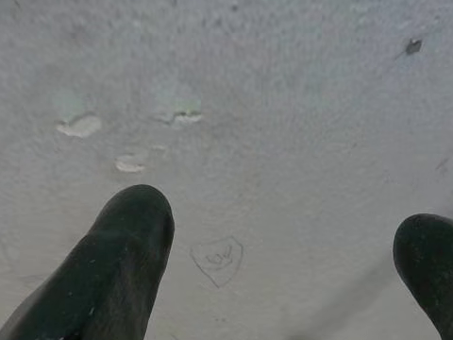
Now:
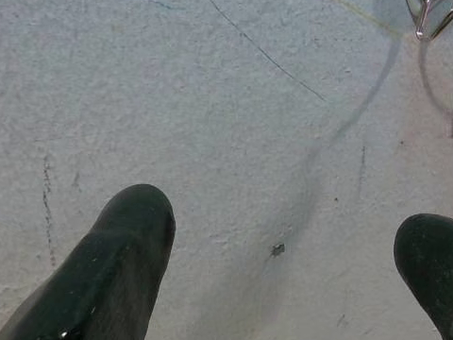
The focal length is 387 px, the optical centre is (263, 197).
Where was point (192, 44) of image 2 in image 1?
out of view
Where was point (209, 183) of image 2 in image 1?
out of view
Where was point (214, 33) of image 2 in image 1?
out of view
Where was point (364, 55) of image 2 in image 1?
out of view
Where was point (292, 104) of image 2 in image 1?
out of view
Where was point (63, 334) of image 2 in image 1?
on the gripper
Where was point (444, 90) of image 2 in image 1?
out of view
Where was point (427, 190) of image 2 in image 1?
out of view
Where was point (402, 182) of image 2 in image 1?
out of view
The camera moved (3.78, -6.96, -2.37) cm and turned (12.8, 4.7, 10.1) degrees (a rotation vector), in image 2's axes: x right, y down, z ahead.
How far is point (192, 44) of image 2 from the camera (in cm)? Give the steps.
Same point in image 1: out of view, so can't triangulate
Depth by eye ≈ 15.5 cm
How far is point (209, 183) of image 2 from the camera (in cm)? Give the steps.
Same point in image 1: out of view, so can't triangulate
Depth by eye ≈ 17.8 cm
